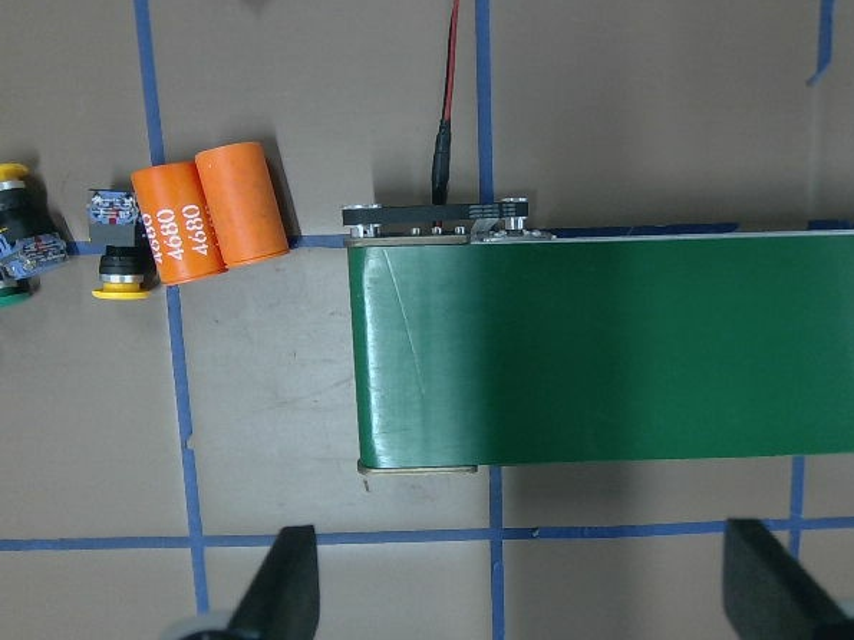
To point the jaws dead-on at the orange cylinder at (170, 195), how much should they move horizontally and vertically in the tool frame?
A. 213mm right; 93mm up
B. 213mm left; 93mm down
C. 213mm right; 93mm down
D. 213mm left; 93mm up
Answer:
D.
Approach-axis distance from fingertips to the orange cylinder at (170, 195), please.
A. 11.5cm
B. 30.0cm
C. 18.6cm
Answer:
B.
